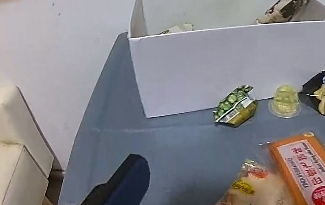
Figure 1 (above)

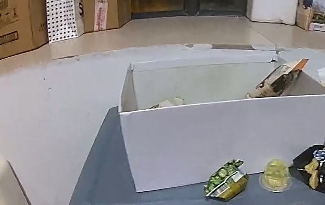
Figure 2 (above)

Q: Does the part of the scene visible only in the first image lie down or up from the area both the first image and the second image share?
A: down
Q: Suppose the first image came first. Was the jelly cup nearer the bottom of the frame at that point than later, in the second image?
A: no
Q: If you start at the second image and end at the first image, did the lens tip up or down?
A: down
